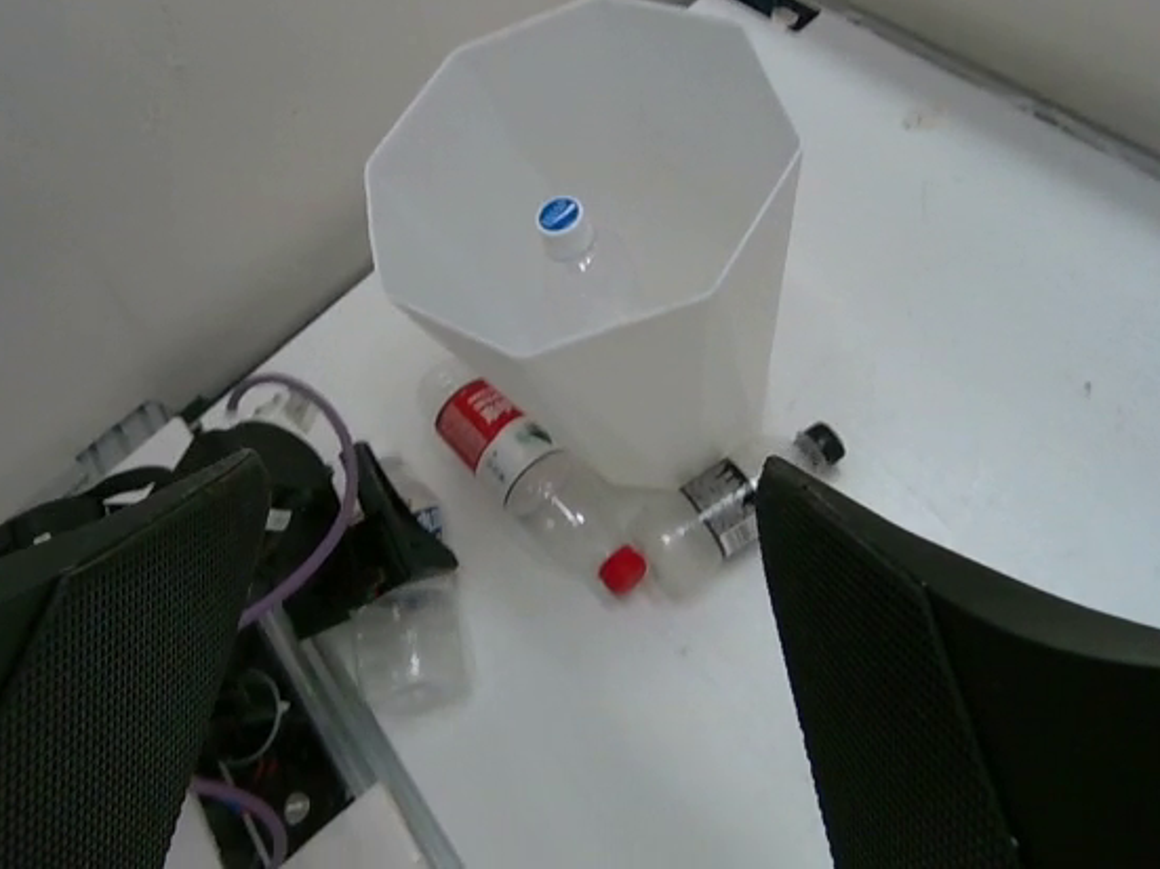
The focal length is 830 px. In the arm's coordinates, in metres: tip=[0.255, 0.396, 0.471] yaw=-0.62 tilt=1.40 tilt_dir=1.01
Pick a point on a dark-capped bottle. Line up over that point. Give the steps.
Dark-capped bottle: pixel (721, 499)
Going straight down, the gripper lands at: (742, 726)
Offset right in the picture ≈ 0.004 m
Offset up in the picture ≈ 0.133 m
Picture right, in the arm's axes = (cos(yaw), sin(yaw)) = (cos(-0.62), sin(-0.62)) = (0.814, -0.581)
Picture up, in the arm's axes = (-sin(yaw), cos(yaw)) = (0.581, 0.814)
Move = offset right · picture right + offset up · picture up = 0.004 · (0.814, -0.581) + 0.133 · (0.581, 0.814) = (0.081, 0.106) m
Goal = tip + move = (0.255, 0.396) + (0.081, 0.106) = (0.336, 0.502) m
Distance to move = √(0.081² + 0.106²) = 0.133 m
Lined up already (within 0.02 m)? 0.133 ≥ 0.02, so no
